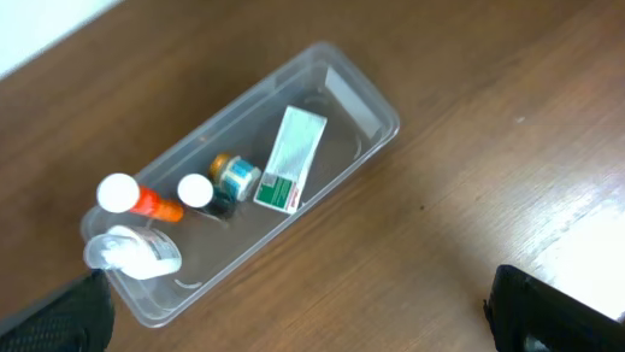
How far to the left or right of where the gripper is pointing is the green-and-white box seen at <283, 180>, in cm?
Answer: left 2.5 centimetres
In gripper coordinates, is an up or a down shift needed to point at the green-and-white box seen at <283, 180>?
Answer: down
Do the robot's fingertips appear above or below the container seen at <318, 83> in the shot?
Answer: below
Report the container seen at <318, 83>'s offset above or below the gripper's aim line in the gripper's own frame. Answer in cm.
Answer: down 7.0 centimetres
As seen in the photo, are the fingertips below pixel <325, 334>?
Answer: no
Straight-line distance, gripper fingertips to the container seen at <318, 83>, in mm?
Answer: about 416 millimetres
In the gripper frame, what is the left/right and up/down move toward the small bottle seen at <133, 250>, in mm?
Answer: left 161 millimetres, then down 173 millimetres
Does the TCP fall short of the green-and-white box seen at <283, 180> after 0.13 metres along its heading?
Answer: yes
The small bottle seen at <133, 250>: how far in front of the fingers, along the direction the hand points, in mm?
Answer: about 216 millimetres
